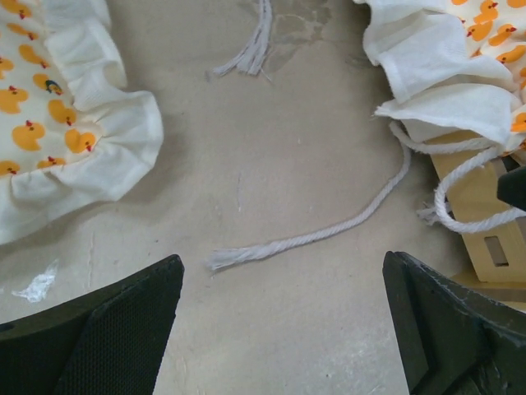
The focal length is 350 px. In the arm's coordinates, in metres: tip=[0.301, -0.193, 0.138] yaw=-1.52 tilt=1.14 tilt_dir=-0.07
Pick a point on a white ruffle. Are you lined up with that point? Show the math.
White ruffle: at (3, 210)
Going straight down, the gripper lands at: (252, 278)
Offset right in the picture ≈ -0.145 m
Offset up in the picture ≈ 0.029 m
Picture right, in the arm's axes = (cos(yaw), sin(yaw)) = (cos(-1.52), sin(-1.52)) = (0.051, -0.999)
Picture up, in the arm's axes = (-sin(yaw), cos(yaw)) = (0.999, 0.051)
Move = offset right × picture right + offset up × picture up = -0.145 × (0.051, -0.999) + 0.029 × (0.999, 0.051) = (0.022, 0.146) m
Goal = tip + move = (0.301, -0.193) + (0.022, 0.146) = (0.323, -0.047) m
Length of the move = √(0.022² + 0.146²) = 0.148 m
Lined up (within 0.02 m)? 0.148 ≥ 0.02, so no
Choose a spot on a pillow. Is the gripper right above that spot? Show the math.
Pillow: at (59, 135)
Going straight down, the gripper lands at: (252, 278)
Offset right in the picture ≈ -0.122 m
Offset up in the picture ≈ 0.073 m
Picture right, in the arm's axes = (cos(yaw), sin(yaw)) = (cos(-1.52), sin(-1.52)) = (0.051, -0.999)
Picture up, in the arm's axes = (-sin(yaw), cos(yaw)) = (0.999, 0.051)
Move = offset right × picture right + offset up × picture up = -0.122 × (0.051, -0.999) + 0.073 × (0.999, 0.051) = (0.067, 0.126) m
Goal = tip + move = (0.301, -0.193) + (0.067, 0.126) = (0.368, -0.067) m
Length of the move = √(0.067² + 0.126²) = 0.143 m
Lined up (within 0.02 m)? 0.143 ≥ 0.02, so no
